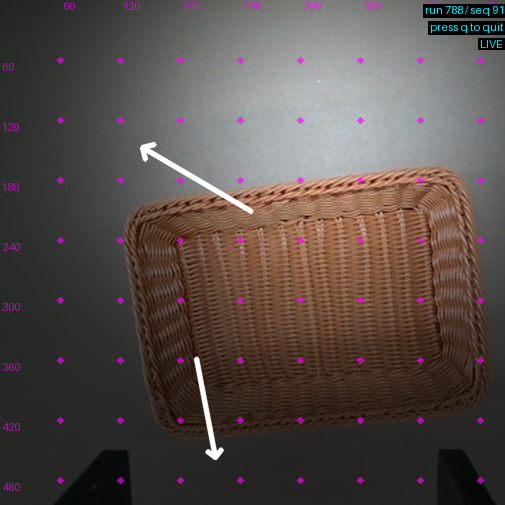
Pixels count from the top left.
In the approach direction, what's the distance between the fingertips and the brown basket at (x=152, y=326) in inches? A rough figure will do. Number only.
14
